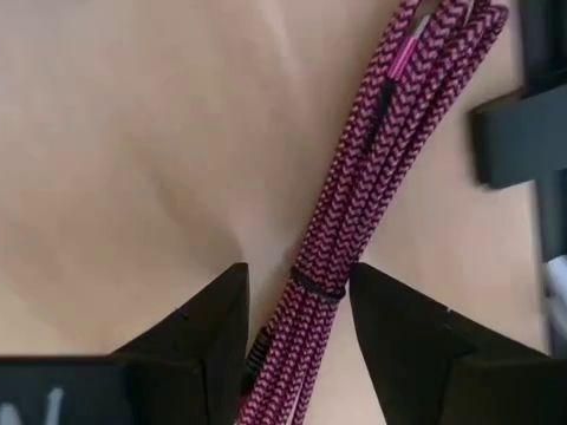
Quick one: depth of the dark frame rail at (548, 106)? Roughly is fine. Don't use digits. Four inches.
Tell me if the tool tip is pointed at the dark frame rail at (548, 106) with no more than 1.6 inches of miss. (yes/no) No.
